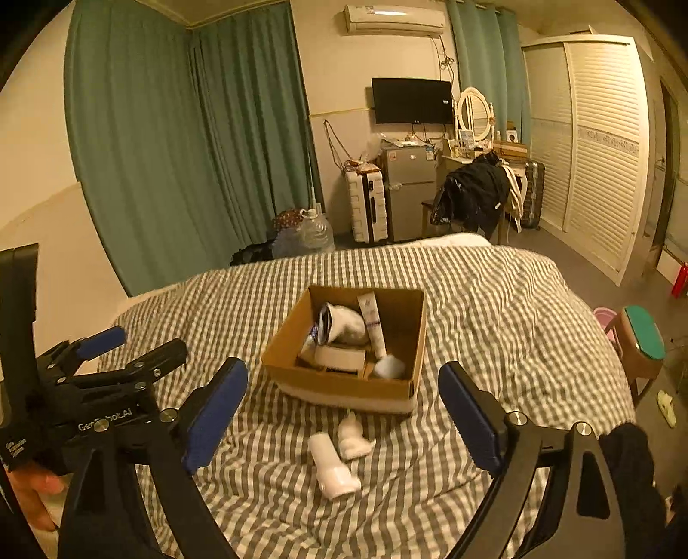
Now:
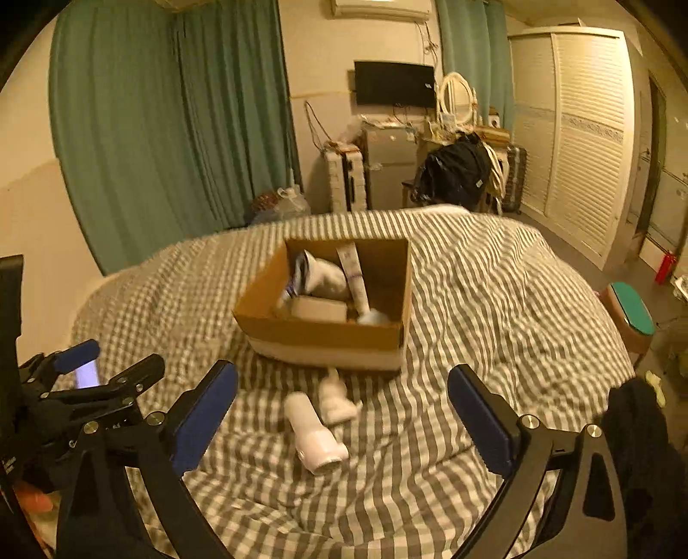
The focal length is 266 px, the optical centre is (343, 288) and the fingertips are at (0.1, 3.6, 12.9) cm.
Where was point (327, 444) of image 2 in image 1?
[343, 479]
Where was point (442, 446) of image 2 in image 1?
[440, 484]
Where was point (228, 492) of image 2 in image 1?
[258, 513]
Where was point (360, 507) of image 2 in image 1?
[367, 530]
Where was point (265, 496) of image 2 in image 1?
[289, 517]
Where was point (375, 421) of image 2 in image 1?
[386, 457]
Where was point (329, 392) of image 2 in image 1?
[347, 433]
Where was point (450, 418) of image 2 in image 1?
[450, 457]
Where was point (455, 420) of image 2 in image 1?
[453, 459]
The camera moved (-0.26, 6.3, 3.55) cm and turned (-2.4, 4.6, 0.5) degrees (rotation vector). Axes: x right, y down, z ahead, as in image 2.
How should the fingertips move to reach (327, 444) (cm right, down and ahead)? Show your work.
In image 1: (343, 479)
Lens distortion: too large to triangulate
Depth ~ 24.4 cm
Right of the camera ~ -1.7 cm
Down from the camera ~ 16.4 cm
Offset = (right, down, depth) - fingertips = (-1.7, 16.4, 24.4) - (0.1, 3.6, 12.9) = (-1.8, 12.8, 11.5) cm
If I closed now, would that point be between the fingertips? no
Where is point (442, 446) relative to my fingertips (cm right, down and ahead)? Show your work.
In image 1: (440, 484)
Lens distortion: too large to triangulate
Depth ~ 22.9 cm
Right of the camera ~ 10.4 cm
Down from the camera ~ 16.7 cm
Offset = (right, down, depth) - fingertips = (10.4, 16.7, 22.9) - (0.1, 3.6, 12.9) = (10.3, 13.1, 10.0) cm
If I closed now, would that point be between the fingertips? no
